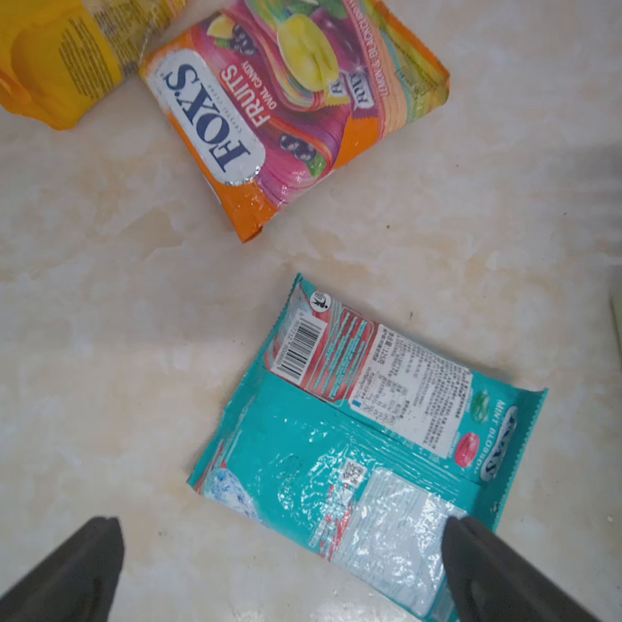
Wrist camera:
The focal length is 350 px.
Counting only the direction the gripper points, the teal packet is ahead of the jaw tips by 80 millimeters.
For the fingertips to be even with the puffy yellow bag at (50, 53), the arm must advance 175 millimeters.
From the wrist cam's viewpoint, getting the tool on the puffy yellow bag means going up.
Relative to the jaws, the side-to-side position of the puffy yellow bag is 123 millimeters left.
The left/right gap between the gripper fingers and the teal packet measures 52 millimeters right.
